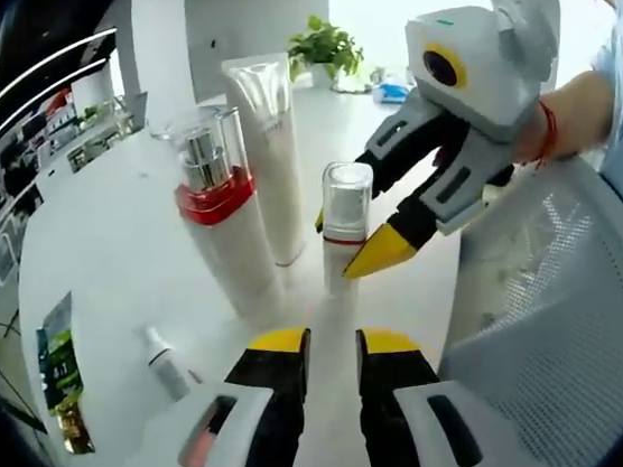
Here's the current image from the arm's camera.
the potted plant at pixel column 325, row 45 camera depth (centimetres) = 82.1
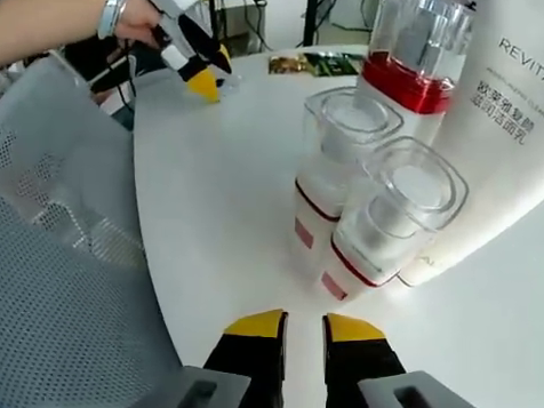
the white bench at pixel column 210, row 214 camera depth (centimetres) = 19.2
